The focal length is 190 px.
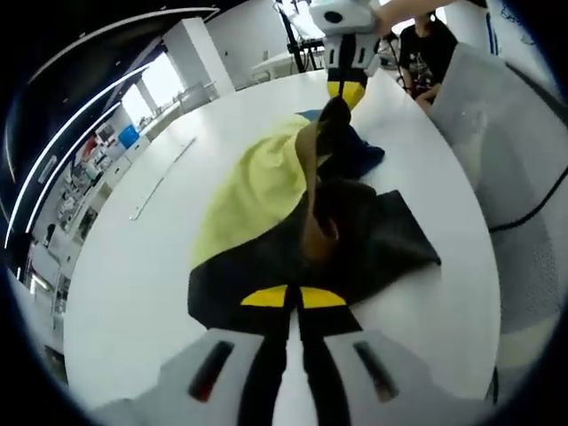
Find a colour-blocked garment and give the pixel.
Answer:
(266, 195)

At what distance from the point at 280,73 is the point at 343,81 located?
2.53 meters

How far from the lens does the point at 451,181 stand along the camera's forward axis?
154mm

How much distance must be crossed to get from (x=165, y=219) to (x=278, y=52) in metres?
5.08

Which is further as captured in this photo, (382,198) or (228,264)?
(382,198)

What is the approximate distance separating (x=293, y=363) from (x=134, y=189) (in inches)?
24.40

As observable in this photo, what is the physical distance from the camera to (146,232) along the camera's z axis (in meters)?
0.26

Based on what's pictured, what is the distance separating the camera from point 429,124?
0.23 metres

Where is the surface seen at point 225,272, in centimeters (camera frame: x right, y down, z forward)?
(-4.8, 4.7, 12.5)

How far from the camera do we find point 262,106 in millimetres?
450

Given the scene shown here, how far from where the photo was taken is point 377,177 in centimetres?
19.0

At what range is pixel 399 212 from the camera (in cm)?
14.9

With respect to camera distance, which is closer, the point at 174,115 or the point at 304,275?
the point at 304,275

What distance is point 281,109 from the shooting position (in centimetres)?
39.3

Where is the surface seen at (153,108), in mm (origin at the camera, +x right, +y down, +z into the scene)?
(-4334, -3127, 4081)

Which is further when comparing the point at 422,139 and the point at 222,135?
the point at 222,135

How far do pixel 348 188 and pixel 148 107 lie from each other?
6814 millimetres

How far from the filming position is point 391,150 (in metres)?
0.21
